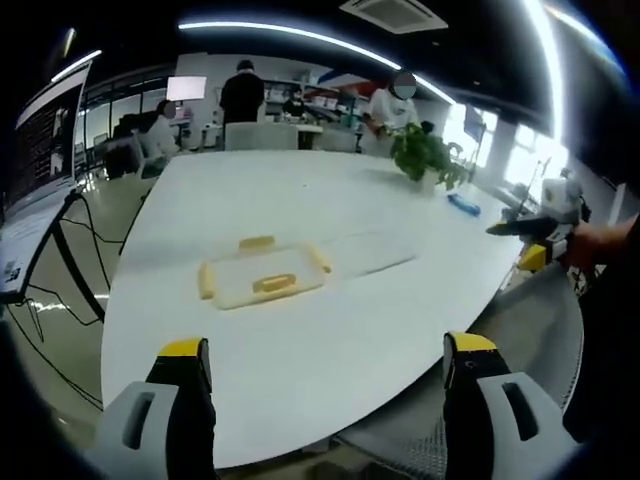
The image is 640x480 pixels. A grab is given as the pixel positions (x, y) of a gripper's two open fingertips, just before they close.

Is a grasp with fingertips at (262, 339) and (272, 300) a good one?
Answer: No

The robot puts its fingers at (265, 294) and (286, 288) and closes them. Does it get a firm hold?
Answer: No

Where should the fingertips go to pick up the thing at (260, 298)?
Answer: [[244, 297], [303, 285]]

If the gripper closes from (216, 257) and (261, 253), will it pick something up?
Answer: No

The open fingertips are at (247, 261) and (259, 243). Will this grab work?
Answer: Yes

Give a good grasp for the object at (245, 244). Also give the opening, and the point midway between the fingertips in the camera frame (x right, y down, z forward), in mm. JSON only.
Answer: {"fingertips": [[234, 254], [279, 249]], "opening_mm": 78, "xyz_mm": [-117, 20, 348]}

